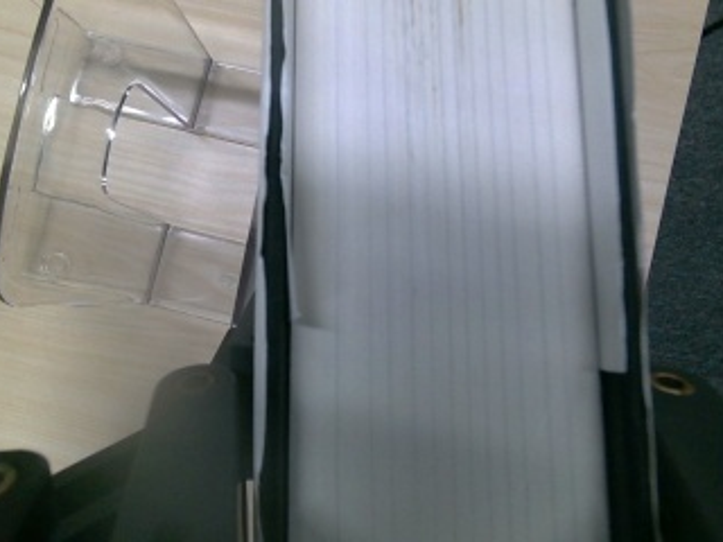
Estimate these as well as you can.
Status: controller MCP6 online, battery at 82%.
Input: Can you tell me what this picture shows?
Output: A close-up of a long pale object with fine lines and dark edges, held between dark gripper parts above a light wood-grain table with a clear plastic organizer on it.
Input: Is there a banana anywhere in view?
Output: No, there isn't.
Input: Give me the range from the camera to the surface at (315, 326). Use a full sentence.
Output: The depth of the surface at (315, 326) is 6.4 cm.
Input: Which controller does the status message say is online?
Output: The controller that is online is MCP6.
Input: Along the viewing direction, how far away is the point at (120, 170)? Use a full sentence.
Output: Relative to the camera, the point at (120, 170) sits at a depth of 27.7 cm.
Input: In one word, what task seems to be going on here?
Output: Grasping
